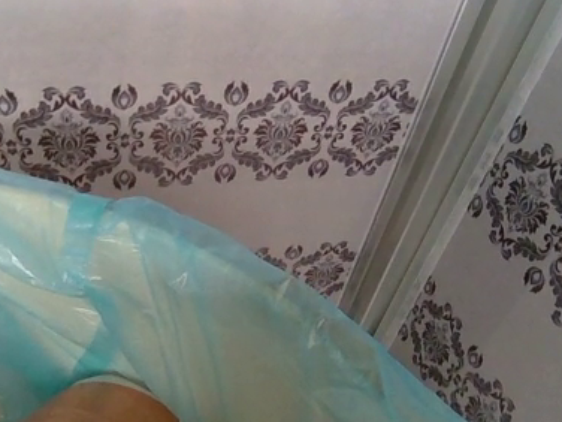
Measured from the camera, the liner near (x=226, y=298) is 141 millimeters away.
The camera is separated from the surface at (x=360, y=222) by 423 millimeters.
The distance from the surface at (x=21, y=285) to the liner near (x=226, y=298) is 58 millimeters.
